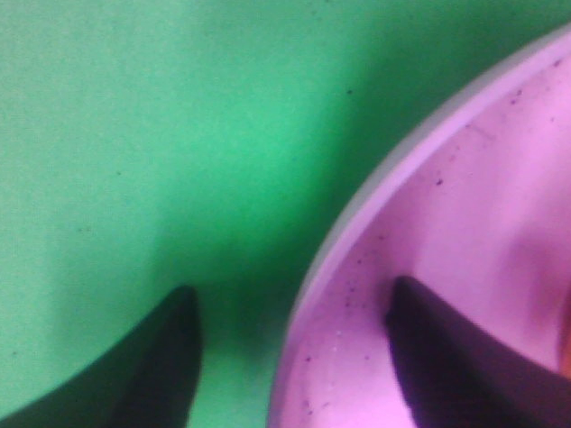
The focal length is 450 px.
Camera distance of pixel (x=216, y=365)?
4.9 inches
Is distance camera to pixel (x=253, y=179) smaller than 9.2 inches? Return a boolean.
True
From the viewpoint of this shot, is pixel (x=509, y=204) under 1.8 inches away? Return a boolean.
False
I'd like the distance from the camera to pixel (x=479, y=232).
4.3 inches
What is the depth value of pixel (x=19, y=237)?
4.3 inches
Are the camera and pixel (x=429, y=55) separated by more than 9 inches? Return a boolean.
False
